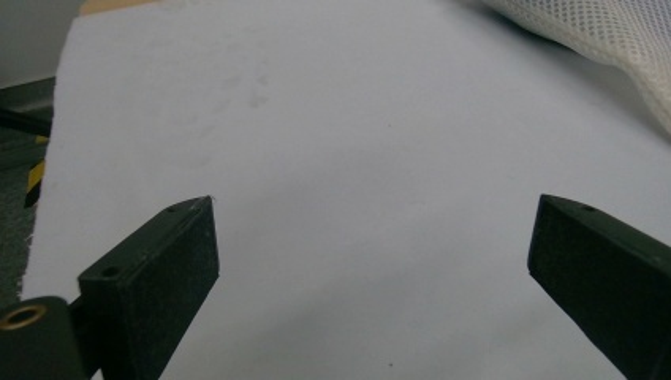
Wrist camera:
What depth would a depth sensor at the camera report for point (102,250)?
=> 15.7cm
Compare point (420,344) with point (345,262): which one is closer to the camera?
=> point (420,344)
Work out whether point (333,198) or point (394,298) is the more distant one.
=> point (333,198)
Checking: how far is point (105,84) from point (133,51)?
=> 4.3cm
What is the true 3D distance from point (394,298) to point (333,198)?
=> 5.6cm
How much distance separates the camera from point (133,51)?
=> 26.7cm
